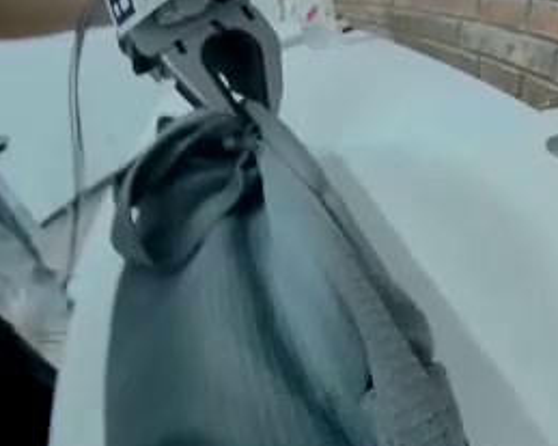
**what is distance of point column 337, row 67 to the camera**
0.670 metres

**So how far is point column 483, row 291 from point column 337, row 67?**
0.621 metres

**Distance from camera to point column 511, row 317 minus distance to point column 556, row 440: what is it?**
0.056 metres

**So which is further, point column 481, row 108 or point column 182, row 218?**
point column 481, row 108

